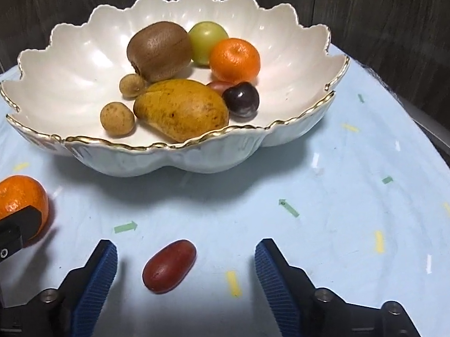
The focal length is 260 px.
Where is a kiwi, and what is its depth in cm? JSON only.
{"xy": [158, 53], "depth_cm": 21.1}
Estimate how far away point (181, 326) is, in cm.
11.7
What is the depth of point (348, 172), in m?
0.168
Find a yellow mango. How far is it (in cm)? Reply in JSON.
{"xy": [182, 110], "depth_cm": 16.5}
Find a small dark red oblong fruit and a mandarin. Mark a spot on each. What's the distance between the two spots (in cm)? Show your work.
Small dark red oblong fruit: at (169, 266), depth ≈ 12.7 cm
Mandarin: at (12, 198), depth ≈ 13.6 cm
Offset in the image plane ≈ 10.4 cm
Depth offset = 13.6 - 12.7 = 0.9 cm
Distance = √(offset in the image plane² + depth offset²) = √(10.4² + 0.9²) = 10.4 cm
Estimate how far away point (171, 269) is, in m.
0.127
